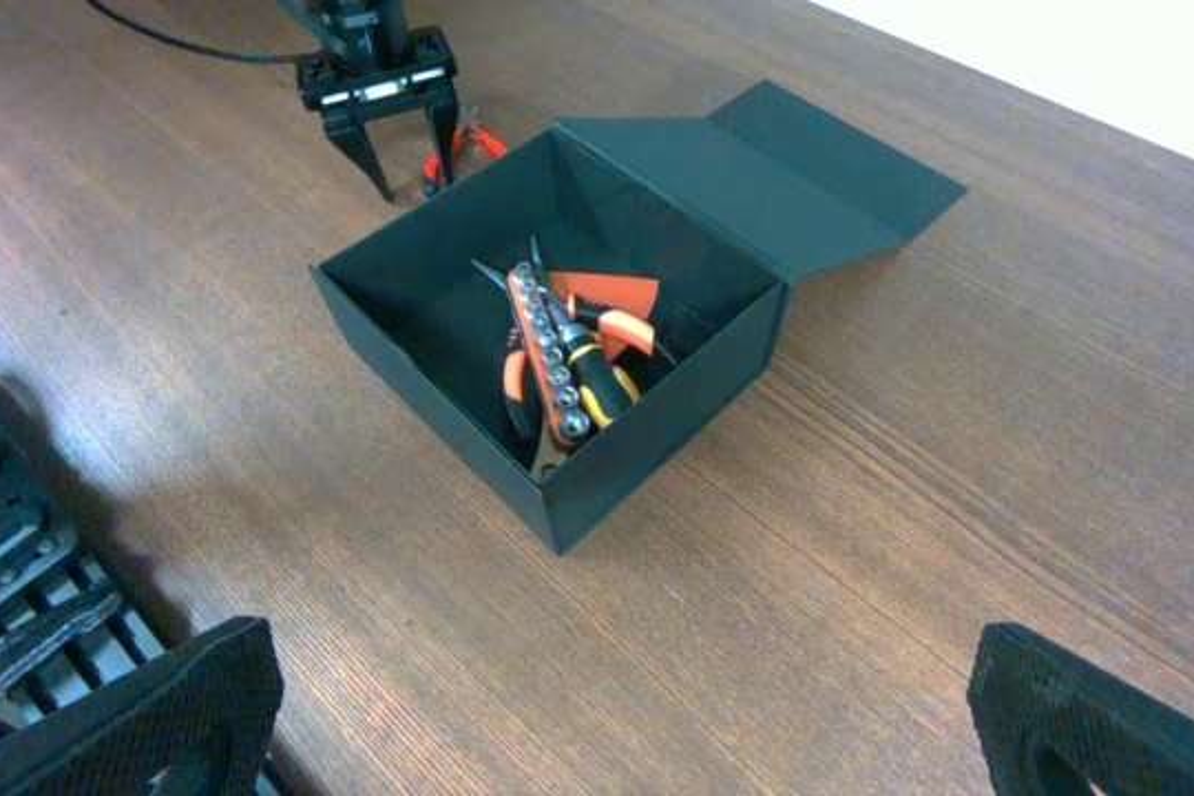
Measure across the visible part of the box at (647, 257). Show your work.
Real size ≈ 21.2 cm
Edge pixels: (539, 137), (755, 377)
Apparent size = √((755 - 539)² + (377 - 137)²) = 323 px
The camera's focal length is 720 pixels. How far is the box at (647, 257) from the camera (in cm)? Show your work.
Distance = focal length × real size / apparent size = 720 × 21.2 / 323 = 47.3 cm
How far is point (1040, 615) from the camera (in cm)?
37.3
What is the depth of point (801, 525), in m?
0.40
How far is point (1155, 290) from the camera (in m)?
0.50
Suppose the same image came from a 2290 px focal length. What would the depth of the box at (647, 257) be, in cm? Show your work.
Distance = focal length × real size / apparent size = 2290 × 21.2 / 323 = 150.3 cm
